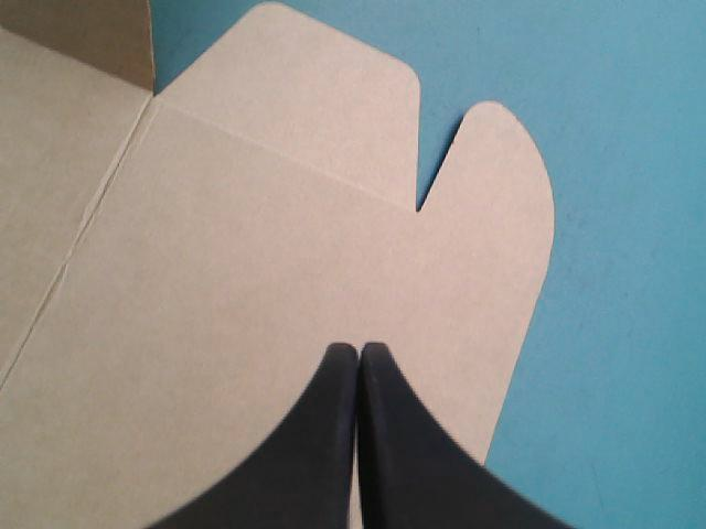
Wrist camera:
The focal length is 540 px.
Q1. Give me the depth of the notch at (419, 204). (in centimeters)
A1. 36.9 cm

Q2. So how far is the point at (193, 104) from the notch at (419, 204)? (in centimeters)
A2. 16.0 cm

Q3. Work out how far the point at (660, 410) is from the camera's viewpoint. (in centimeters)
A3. 38.5 cm

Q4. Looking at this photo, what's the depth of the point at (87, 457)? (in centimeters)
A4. 30.6 cm

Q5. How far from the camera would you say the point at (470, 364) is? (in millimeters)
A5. 360 mm

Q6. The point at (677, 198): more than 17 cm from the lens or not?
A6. yes

